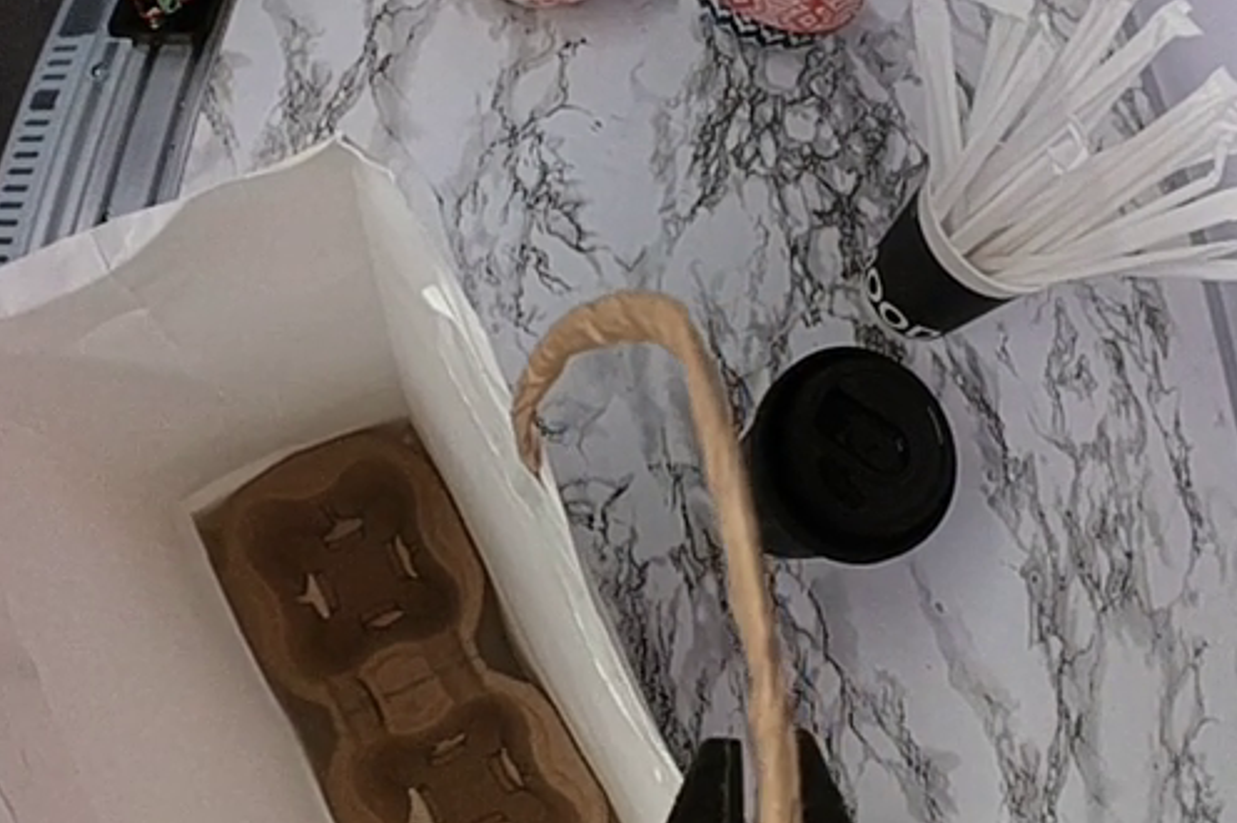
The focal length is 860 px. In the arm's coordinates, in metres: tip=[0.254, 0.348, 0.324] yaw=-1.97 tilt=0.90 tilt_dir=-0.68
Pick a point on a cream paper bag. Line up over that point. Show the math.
Cream paper bag: pixel (188, 342)
Going straight down, the gripper lands at: (542, 705)
Gap right in the image: about -0.111 m
Gap up in the image: about 0.082 m
Image right, in the arm's axes = (cos(yaw), sin(yaw)) = (cos(-1.97), sin(-1.97)) = (-0.389, -0.921)
Image up, in the arm's axes = (-sin(yaw), cos(yaw)) = (0.921, -0.389)
Move = gap right * image right + gap up * image up = -0.111 * (-0.389, -0.921) + 0.082 * (0.921, -0.389) = (0.119, 0.070) m
Goal = tip + move = (0.254, 0.348) + (0.119, 0.070) = (0.373, 0.418) m
Distance to move = sqrt(0.119^2 + 0.070^2) = 0.138 m
Lined up before moving (within 0.02 m)? 0.138 >= 0.02, so no
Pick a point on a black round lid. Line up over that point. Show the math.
Black round lid: pixel (864, 455)
Going straight down, the gripper lands at: (542, 705)
Gap right in the image: about 0.112 m
Gap up in the image: about 0.097 m
Image right, in the arm's axes = (cos(yaw), sin(yaw)) = (cos(-1.97), sin(-1.97)) = (-0.389, -0.921)
Image up, in the arm's axes = (-sin(yaw), cos(yaw)) = (0.921, -0.389)
Move = gap right * image right + gap up * image up = 0.112 * (-0.389, -0.921) + 0.097 * (0.921, -0.389) = (0.046, -0.141) m
Goal = tip + move = (0.254, 0.348) + (0.046, -0.141) = (0.300, 0.207) m
Distance to move = sqrt(0.046^2 + (-0.141)^2) = 0.148 m
Lined up before moving (within 0.02 m)? 0.148 >= 0.02, so no
